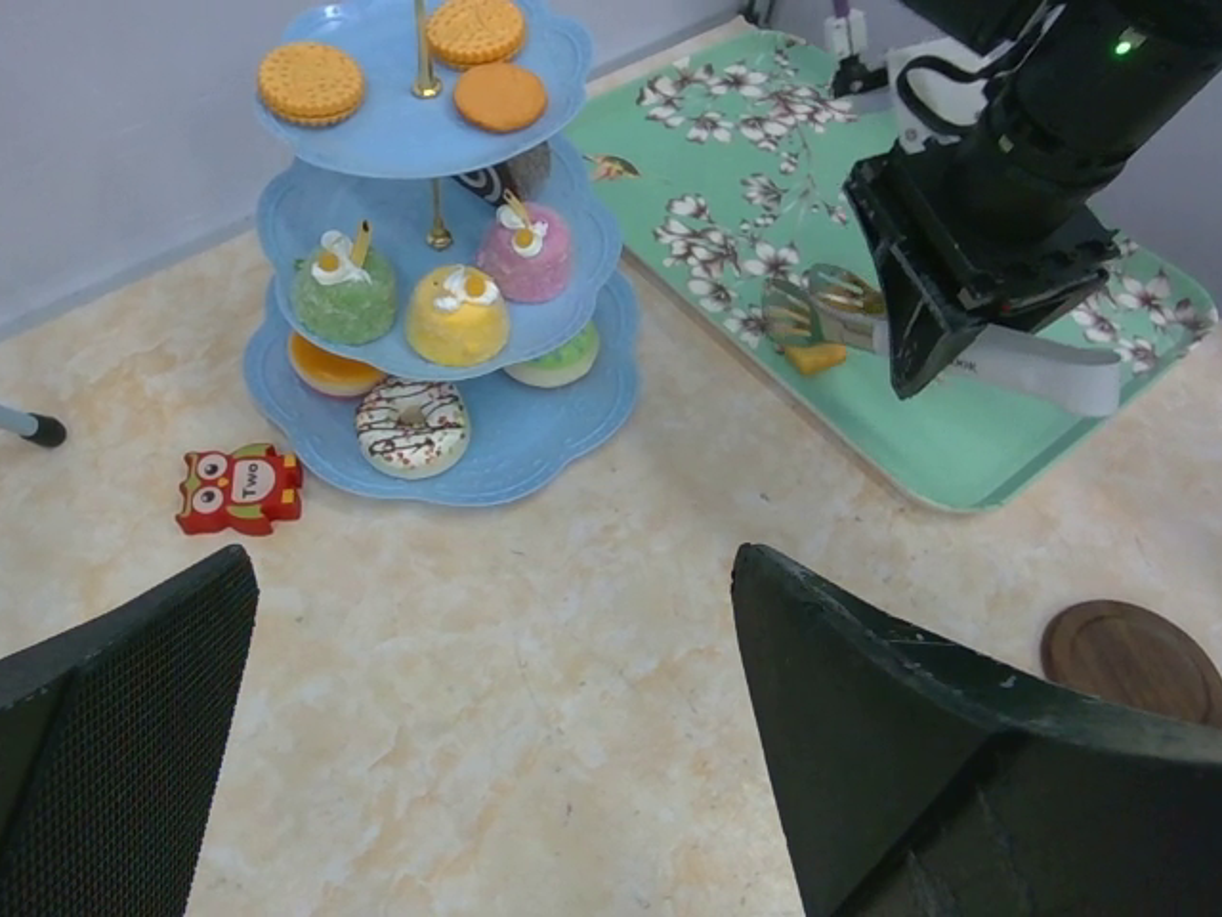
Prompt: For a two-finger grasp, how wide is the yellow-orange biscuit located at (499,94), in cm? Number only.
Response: 4.3

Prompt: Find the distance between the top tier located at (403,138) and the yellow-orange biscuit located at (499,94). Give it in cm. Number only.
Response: 4.9

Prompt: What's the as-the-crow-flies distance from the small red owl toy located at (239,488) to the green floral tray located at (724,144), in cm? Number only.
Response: 48.4

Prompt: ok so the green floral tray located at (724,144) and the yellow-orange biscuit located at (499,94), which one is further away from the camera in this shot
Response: green floral tray

